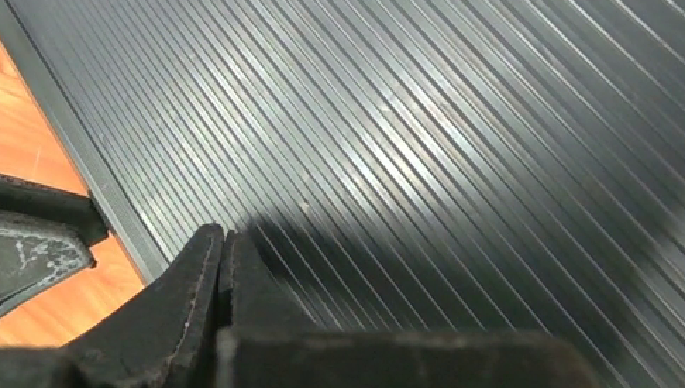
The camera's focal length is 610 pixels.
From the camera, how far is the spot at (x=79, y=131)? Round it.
From the lens, the spot at (x=79, y=131) is about 17 centimeters away.
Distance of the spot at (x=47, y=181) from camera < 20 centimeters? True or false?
False
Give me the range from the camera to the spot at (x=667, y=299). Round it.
The estimated depth of the spot at (x=667, y=299) from the camera is 11 centimeters.
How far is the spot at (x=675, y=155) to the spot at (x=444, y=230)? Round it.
The spot at (x=444, y=230) lies at a distance from the spot at (x=675, y=155) of about 4 centimeters.
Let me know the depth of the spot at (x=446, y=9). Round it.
From the lens, the spot at (x=446, y=9) is about 12 centimeters away.
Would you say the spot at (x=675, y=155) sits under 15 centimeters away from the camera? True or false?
True
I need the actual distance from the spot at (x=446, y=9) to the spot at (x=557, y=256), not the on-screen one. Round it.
The 3D distance between the spot at (x=446, y=9) and the spot at (x=557, y=256) comes to 5 centimeters.
